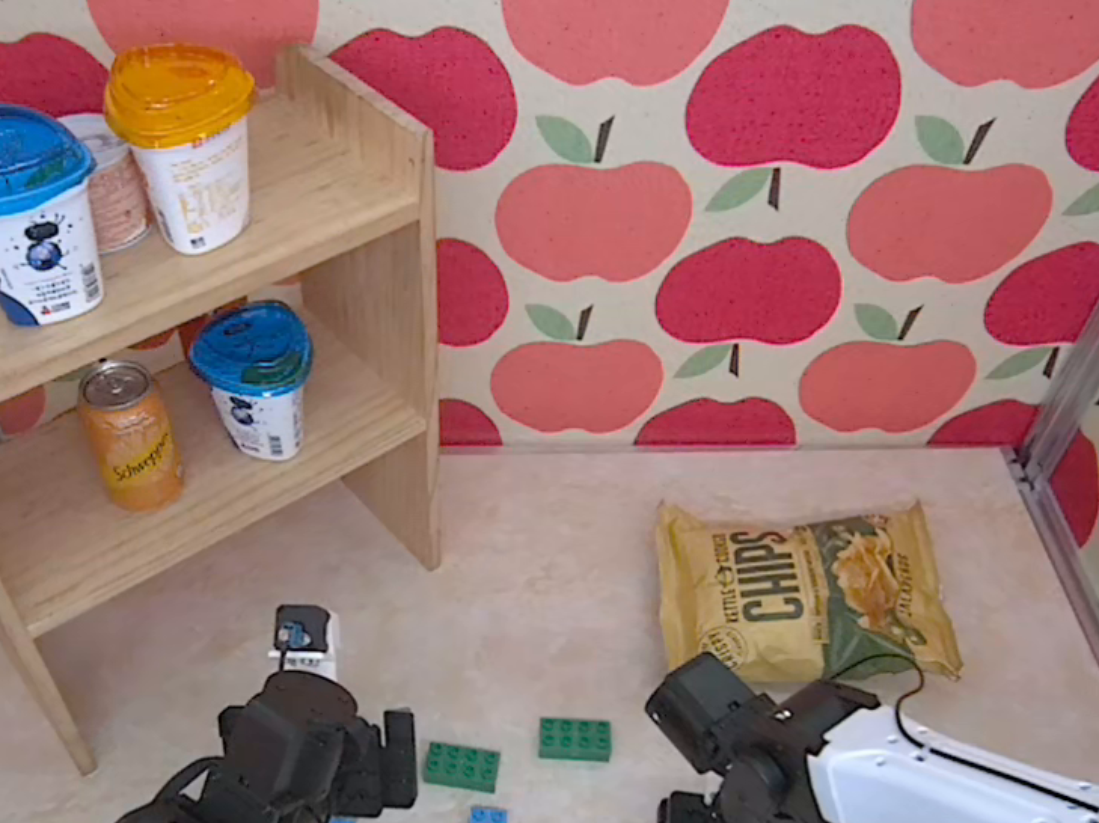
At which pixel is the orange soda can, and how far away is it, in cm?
(140, 463), 84.8 cm
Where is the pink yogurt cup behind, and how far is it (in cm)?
(121, 213), 74.8 cm
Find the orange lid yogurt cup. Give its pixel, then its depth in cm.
(201, 207), 72.9 cm
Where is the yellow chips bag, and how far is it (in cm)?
(792, 602), 100.8 cm
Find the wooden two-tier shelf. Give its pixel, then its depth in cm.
(348, 195), 80.7 cm
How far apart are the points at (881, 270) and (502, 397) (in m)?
0.407
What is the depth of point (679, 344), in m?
1.171
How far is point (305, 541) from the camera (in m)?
1.160
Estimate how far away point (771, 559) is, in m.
1.041
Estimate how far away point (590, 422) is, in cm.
125.8
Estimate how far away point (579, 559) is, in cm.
115.2
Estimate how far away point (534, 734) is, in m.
1.002
